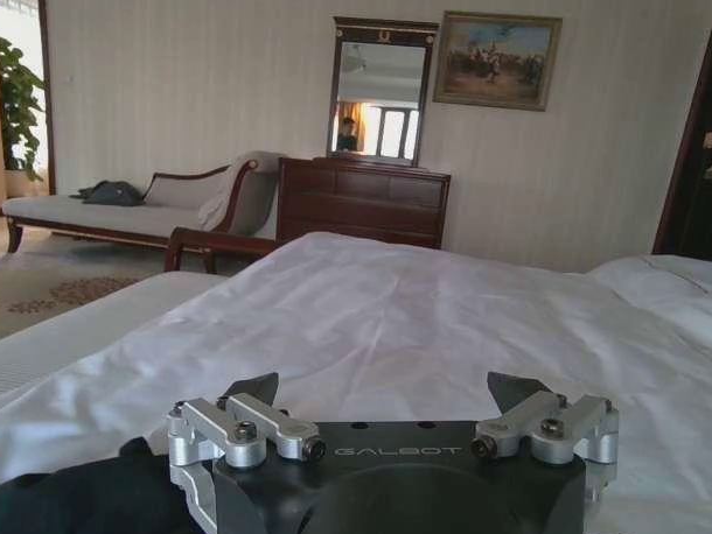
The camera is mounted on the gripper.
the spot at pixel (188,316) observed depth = 0.8 meters
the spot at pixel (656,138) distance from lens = 3.1 meters
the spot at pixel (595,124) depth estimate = 3.2 meters
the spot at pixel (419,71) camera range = 3.2 meters
